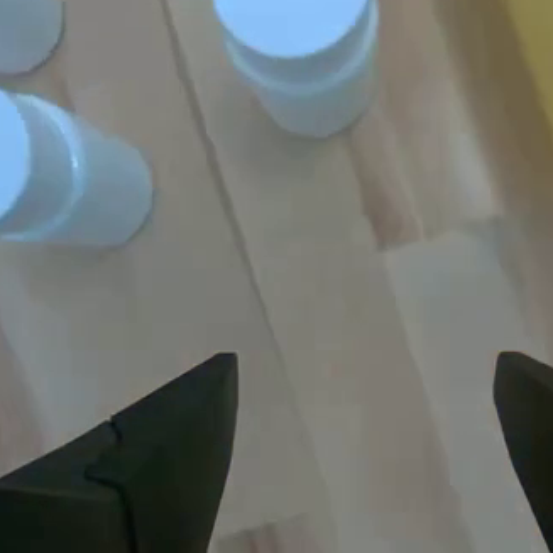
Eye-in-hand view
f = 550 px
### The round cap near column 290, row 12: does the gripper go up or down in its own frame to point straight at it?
up

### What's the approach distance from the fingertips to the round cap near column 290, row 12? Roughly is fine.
0.03 m

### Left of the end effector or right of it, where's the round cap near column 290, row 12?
left

